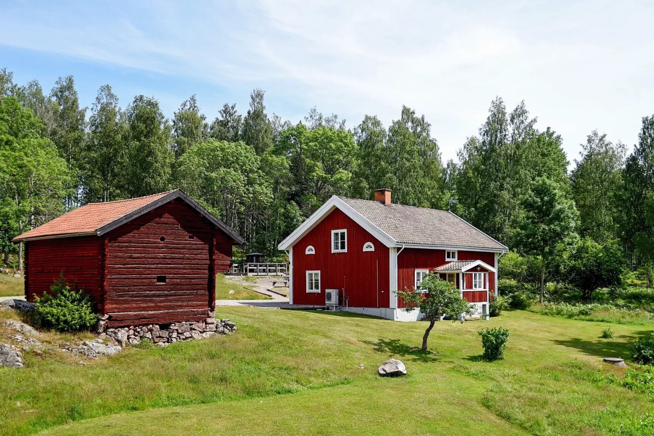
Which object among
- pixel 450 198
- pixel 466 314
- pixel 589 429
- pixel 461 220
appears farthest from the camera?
pixel 450 198

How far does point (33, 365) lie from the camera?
15875mm

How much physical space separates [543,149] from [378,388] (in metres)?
56.2

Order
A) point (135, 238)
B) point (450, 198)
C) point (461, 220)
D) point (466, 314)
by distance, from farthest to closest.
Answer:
point (450, 198) → point (461, 220) → point (466, 314) → point (135, 238)

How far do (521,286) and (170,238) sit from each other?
115 feet

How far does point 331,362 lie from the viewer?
1962 cm

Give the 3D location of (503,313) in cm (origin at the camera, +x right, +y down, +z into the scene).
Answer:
(1248, 672, 3791)

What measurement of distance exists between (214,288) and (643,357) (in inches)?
729

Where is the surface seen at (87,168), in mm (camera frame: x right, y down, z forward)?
(-26653, -5512, 59750)

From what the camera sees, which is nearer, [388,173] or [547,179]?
[547,179]

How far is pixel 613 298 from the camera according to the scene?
43781 millimetres

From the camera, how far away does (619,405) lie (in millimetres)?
16984

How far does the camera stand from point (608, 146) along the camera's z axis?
66.1m

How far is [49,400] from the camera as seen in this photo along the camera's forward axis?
13828 millimetres

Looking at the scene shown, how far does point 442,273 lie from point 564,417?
1873 cm

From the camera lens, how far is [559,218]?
42.8 meters

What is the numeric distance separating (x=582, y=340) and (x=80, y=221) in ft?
82.9

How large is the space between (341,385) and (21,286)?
24156 mm

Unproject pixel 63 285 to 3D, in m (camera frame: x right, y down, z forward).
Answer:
(-10.07, 2.58, 20.52)

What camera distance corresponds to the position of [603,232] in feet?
196

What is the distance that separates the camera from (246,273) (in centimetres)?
5094

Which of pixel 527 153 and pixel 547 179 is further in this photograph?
pixel 527 153

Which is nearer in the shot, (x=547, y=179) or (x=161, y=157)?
(x=547, y=179)
